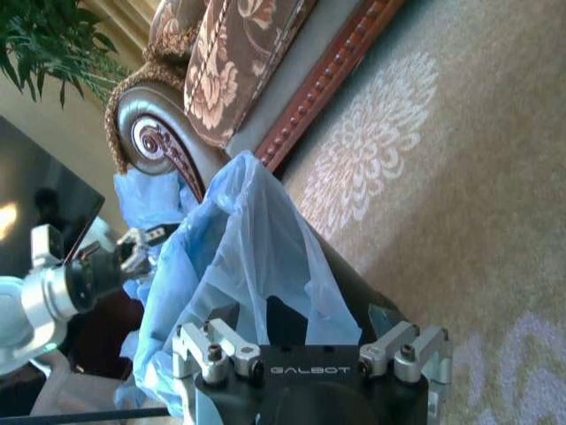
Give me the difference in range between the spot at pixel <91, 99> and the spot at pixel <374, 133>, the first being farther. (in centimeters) 147.3
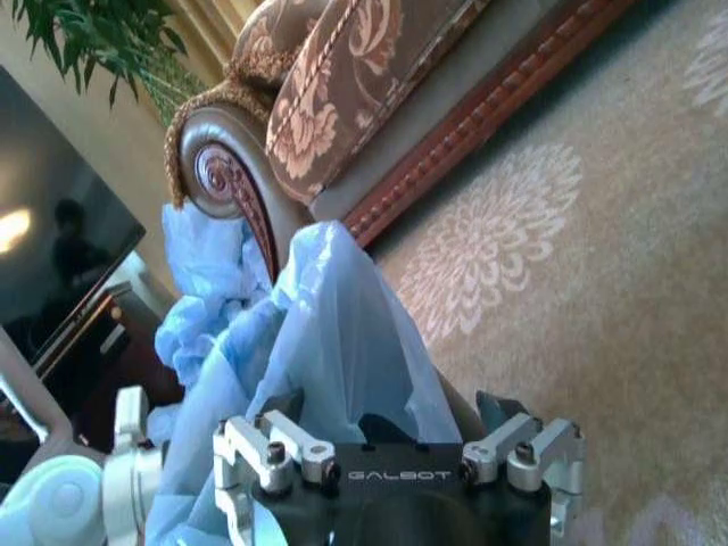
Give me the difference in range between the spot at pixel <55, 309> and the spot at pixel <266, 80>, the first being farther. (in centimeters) 98.3
